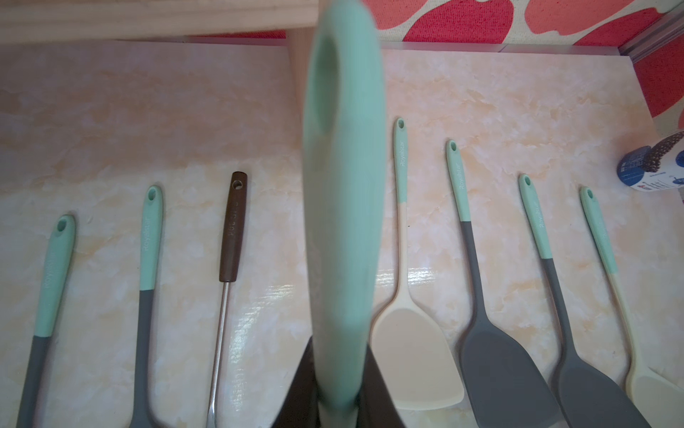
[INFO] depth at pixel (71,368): 24 cm
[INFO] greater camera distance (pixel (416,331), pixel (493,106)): Pixel (493,106)
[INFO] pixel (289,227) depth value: 29 cm
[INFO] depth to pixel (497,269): 31 cm
